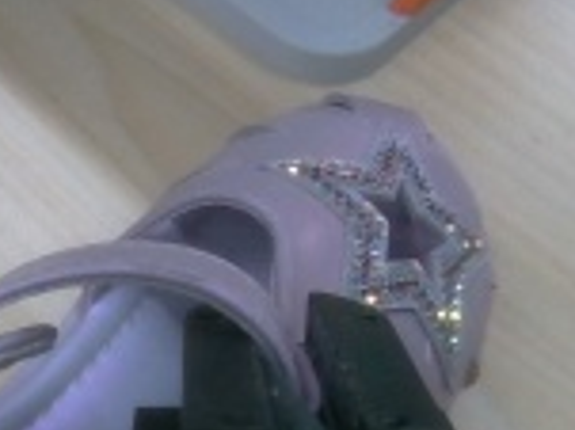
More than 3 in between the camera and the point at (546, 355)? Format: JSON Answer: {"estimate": true}
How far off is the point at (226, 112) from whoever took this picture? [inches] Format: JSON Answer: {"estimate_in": 8.8}
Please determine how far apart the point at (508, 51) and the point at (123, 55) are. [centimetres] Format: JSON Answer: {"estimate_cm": 10.8}
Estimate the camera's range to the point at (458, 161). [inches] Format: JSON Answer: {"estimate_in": 8.9}
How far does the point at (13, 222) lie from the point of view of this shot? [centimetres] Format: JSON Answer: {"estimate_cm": 19.7}
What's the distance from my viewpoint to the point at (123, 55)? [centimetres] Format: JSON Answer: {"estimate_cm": 22.7}
